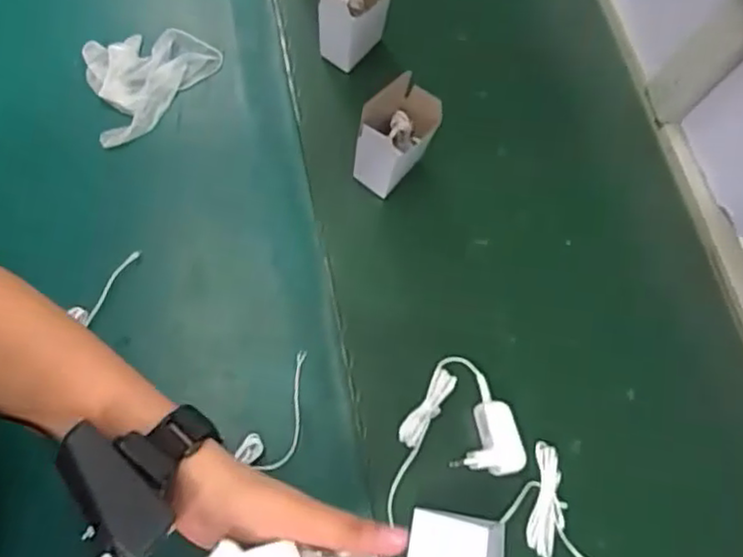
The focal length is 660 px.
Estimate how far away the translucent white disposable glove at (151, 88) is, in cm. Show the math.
Opposite edges: (85, 80), (223, 57)
Actual span ≈ 15.7 cm
Span in pixels = √((223 - 85)² + (80 - 57)²) = 140 px
Depth = focal length × actual span / span in pixels = 660 × 15.7 / 140 = 74.0 cm
